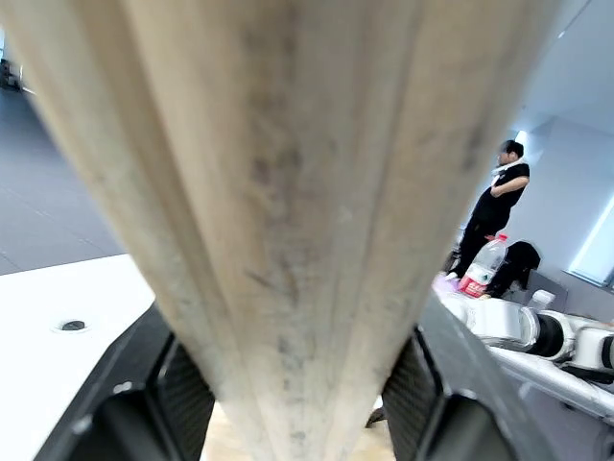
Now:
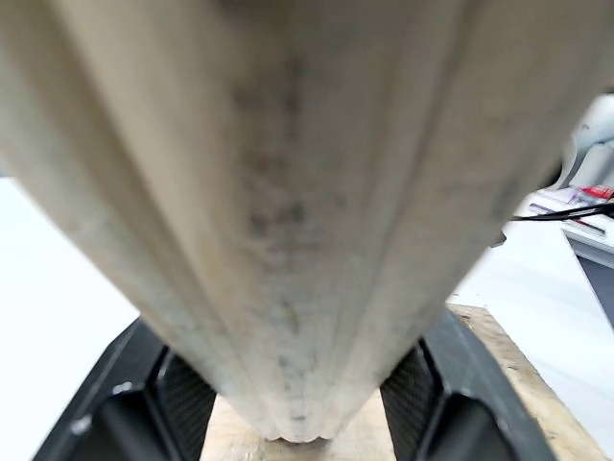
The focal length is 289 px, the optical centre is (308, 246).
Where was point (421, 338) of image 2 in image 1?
on the gripper
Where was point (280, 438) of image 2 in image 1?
out of view
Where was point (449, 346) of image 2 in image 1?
on the gripper
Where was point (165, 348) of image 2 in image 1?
on the gripper
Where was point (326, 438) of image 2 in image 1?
out of view
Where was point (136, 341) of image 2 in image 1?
on the gripper
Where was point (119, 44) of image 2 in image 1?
out of view
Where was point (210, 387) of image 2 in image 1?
on the gripper
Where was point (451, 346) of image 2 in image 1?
on the gripper
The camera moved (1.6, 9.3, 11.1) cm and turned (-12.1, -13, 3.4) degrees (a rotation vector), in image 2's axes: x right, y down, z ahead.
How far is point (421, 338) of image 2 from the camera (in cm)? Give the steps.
Match in image 1: it moves with the camera, so can't triangulate
Estimated depth ≈ 6.1 cm
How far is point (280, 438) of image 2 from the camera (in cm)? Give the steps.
Match in image 1: out of view, so can't triangulate
Estimated depth ≈ 9.6 cm
